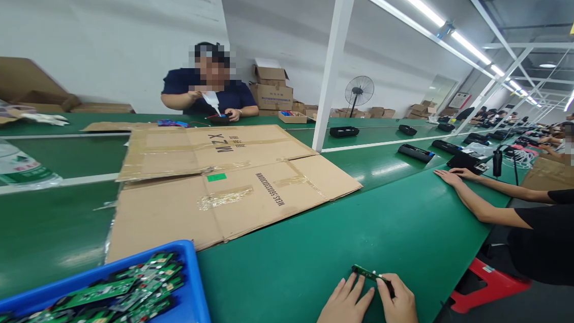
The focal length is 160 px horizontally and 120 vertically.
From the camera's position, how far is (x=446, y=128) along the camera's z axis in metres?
1.689

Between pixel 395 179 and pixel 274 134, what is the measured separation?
75.7 centimetres

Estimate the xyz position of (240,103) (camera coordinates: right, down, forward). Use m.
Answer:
(-0.317, -0.583, 1.445)

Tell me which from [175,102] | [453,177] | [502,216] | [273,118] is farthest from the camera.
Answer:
[273,118]

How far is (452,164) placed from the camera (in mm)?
779

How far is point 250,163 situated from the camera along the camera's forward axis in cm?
75.8

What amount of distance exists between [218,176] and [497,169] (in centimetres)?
141.8

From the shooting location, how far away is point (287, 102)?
121.05 inches

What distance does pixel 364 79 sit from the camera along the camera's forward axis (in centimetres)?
280.9

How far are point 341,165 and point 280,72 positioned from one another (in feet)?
8.810

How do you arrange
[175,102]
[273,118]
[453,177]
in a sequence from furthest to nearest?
[273,118], [175,102], [453,177]

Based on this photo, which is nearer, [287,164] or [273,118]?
[287,164]

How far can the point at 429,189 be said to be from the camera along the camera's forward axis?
0.584 meters

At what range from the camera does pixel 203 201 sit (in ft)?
1.888

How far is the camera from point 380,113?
4.241 m

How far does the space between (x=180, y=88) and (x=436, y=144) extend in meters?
1.971

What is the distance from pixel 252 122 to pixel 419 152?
1.231 m

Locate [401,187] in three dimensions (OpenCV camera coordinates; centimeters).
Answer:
(49.8, 16.0, 60.6)

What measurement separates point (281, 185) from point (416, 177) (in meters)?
0.703

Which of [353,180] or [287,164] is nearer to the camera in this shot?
[353,180]

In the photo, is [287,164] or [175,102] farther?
[175,102]

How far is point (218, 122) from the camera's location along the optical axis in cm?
121.3

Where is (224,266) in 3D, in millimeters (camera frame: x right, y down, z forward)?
(-122, 289, 391)
